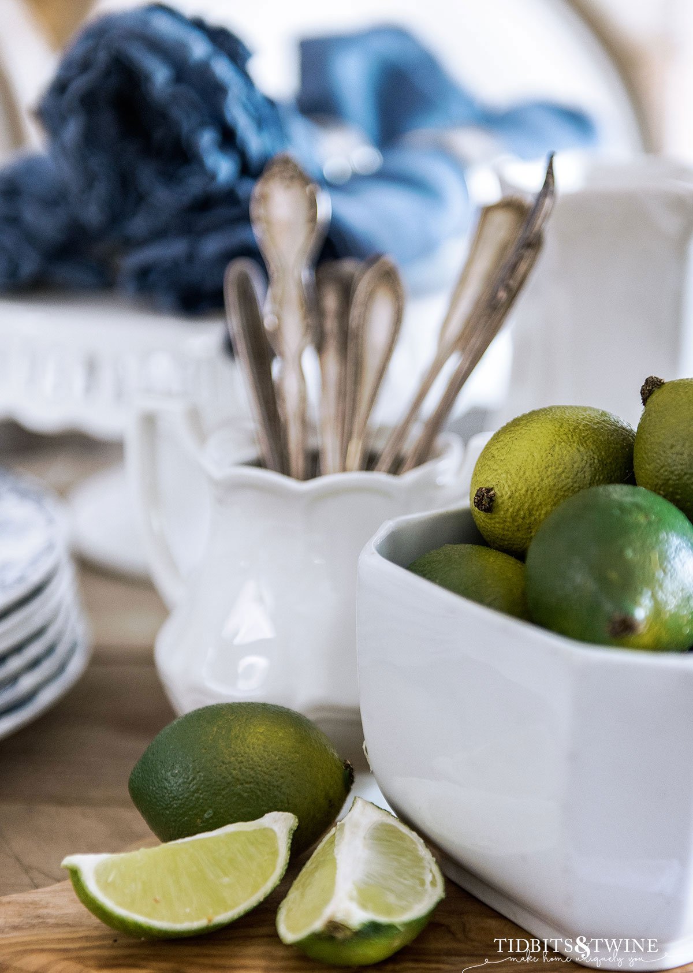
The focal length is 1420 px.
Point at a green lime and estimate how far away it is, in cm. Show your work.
Position in the image: (185, 880)
Endpoints: (82, 901), (288, 854)
Size in the image = √((288 − 82)² + (901 − 854)²) = 211 px
Actual size ≈ 5.7 cm
Depth = focal length × actual size ÷ size in the image = 1420 × 5.7 ÷ 211 = 38.4 cm
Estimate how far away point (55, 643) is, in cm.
51.8
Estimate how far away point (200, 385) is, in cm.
66.2
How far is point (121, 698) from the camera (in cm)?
55.0
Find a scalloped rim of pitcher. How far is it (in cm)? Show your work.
Position in the image: (345, 478)
Endpoints: (208, 474), (461, 464)
Size in the image = √((461 − 208)² + (474 − 464)²) = 253 px
Actual size ≈ 8.2 cm
Depth = focal length × actual size ÷ size in the image = 1420 × 8.2 ÷ 253 = 46.0 cm
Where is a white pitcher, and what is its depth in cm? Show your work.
Position in the image: (268, 569)
Endpoints: (241, 432), (282, 704)
Size in the image = √((282 − 241)² + (704 − 432)²) = 275 px
Actual size ≈ 9.0 cm
Depth = focal length × actual size ÷ size in the image = 1420 × 9.0 ÷ 275 = 46.5 cm
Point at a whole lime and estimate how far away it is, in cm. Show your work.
Position in the image: (239, 772)
Endpoints: (130, 775), (352, 771)
Size in the image = √((352 − 130)² + (775 − 771)²) = 222 px
Actual size ≈ 6.4 cm
Depth = focal length × actual size ÷ size in the image = 1420 × 6.4 ÷ 222 = 40.9 cm
